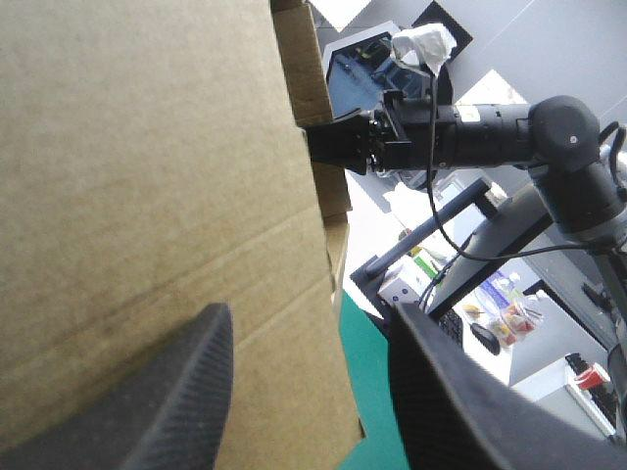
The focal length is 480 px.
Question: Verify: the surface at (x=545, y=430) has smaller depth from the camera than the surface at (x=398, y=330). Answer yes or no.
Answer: yes

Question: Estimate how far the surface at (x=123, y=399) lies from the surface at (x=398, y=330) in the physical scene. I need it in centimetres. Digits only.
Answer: 5.8

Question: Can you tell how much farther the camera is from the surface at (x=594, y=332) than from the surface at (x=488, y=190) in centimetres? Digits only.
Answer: 100.1

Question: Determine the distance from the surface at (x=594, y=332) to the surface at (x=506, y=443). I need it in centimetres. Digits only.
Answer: 219.3

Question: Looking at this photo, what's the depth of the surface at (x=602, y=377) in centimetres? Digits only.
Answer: 151.1

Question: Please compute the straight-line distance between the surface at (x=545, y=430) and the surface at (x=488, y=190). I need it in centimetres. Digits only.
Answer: 90.2

